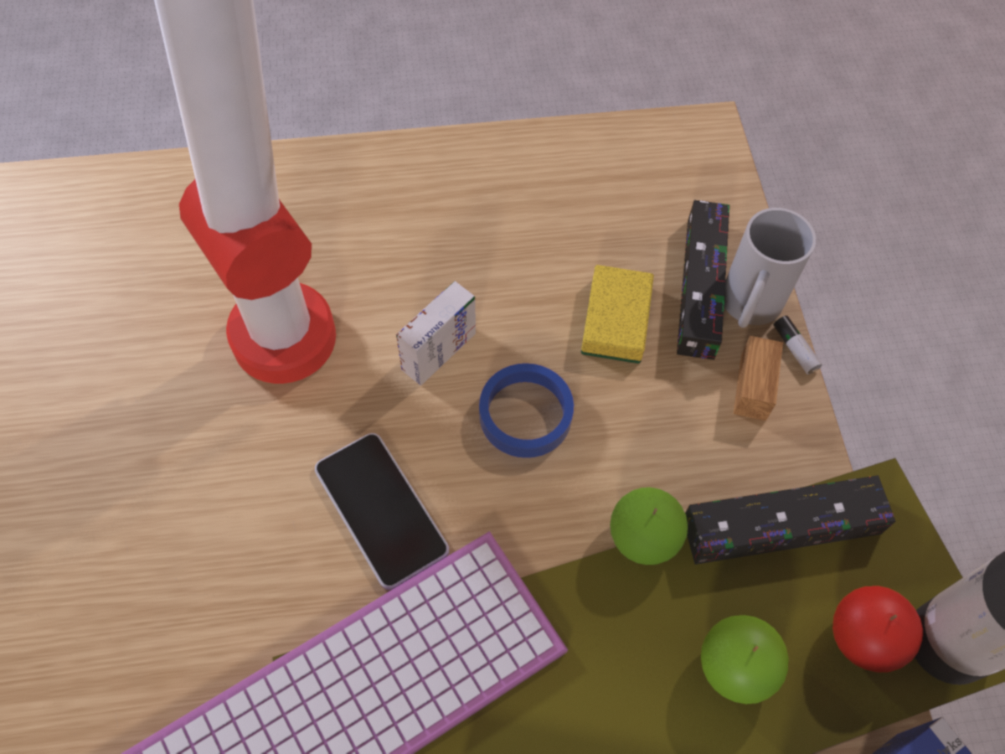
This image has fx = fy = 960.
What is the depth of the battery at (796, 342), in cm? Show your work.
Actual size ≈ 6.7 cm
Edge pixels: (779, 318), (815, 370)
Apparent size = √((815 − 779)² + (370 − 318)²) = 63 px
Depth = focal length × actual size ÷ apparent size = 960 × 6.7 ÷ 63 = 102.1 cm
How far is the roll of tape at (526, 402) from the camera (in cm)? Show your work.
Actual size ≈ 9.9 cm
Edge pixels: (526, 363), (526, 457)
Apparent size = 457 − 363 = 94 px
Depth = focal length × actual size ÷ apparent size = 960 × 9.9 ÷ 94 = 101.1 cm
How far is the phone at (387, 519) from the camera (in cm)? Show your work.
Actual size ≈ 14.6 cm
Edge pixels: (343, 447), (419, 572)
Apparent size = √((419 − 343)² + (572 − 447)²) = 146 px
Depth = focal length × actual size ÷ apparent size = 960 × 14.6 ÷ 146 = 96.0 cm
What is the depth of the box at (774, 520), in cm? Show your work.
Actual size ≈ 18.9 cm
Edge pixels: (687, 535), (888, 502)
Apparent size = √((888 − 687)² + (535 − 502)²) = 204 px
Depth = focal length × actual size ÷ apparent size = 960 × 18.9 ÷ 204 = 88.9 cm
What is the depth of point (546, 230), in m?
1.087
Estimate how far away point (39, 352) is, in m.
1.003
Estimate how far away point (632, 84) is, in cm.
220.8
